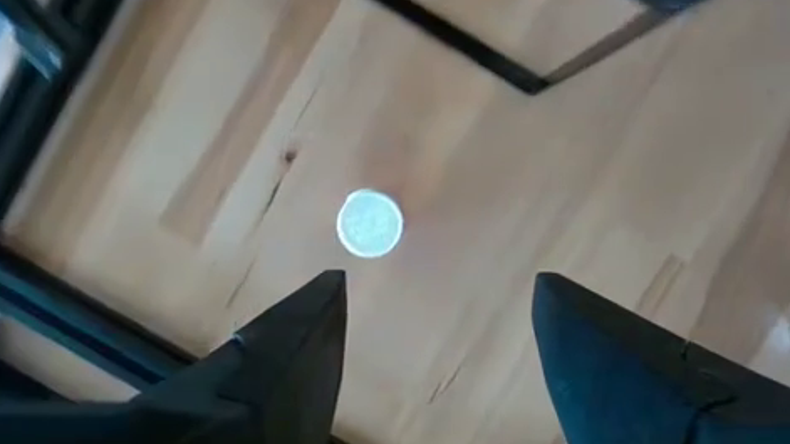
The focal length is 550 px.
Prompt: Compared with the jaws, is the white cap at (369, 215) on the left or the right? Answer in JSON.
Response: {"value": "left"}

Prompt: Still short of the white cap at (369, 215) after the jaws advance 19 cm straight ahead? Answer in JSON.
Response: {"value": false}

